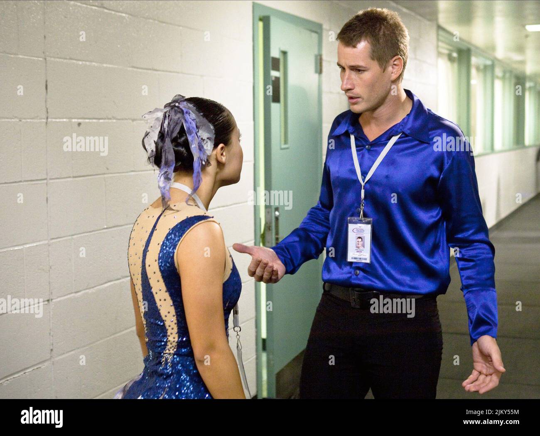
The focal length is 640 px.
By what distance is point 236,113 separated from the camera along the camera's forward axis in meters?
3.29

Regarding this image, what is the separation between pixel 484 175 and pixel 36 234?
27.3 feet

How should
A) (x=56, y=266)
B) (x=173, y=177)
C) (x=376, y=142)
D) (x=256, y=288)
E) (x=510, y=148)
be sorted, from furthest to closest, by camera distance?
(x=510, y=148)
(x=256, y=288)
(x=56, y=266)
(x=376, y=142)
(x=173, y=177)

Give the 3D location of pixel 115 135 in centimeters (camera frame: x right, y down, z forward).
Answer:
(-59, -32, 247)

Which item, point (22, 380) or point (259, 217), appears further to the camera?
point (259, 217)

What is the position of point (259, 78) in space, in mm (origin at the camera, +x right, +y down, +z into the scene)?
(-57, -782, 3596)

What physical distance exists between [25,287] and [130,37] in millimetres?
1057

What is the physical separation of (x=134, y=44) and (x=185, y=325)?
1456 millimetres

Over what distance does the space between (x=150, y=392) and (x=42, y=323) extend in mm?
821

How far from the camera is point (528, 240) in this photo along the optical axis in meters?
9.53

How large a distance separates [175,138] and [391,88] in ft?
2.18

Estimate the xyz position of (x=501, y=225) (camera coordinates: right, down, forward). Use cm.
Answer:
(394, 13, 1097)

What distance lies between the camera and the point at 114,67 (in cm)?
244

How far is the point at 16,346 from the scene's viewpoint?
2.10m

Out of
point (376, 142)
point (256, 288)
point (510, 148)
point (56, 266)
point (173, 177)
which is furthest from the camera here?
point (510, 148)

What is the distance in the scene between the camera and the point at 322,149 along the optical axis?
4.34 metres

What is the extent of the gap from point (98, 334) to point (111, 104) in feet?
2.87

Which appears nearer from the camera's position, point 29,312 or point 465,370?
point 29,312

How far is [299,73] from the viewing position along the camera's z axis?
12.7 ft

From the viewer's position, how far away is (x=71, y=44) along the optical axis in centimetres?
223

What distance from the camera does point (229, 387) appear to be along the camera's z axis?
1.49 m

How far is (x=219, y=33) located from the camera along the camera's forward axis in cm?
312

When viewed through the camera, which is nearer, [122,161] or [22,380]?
[22,380]
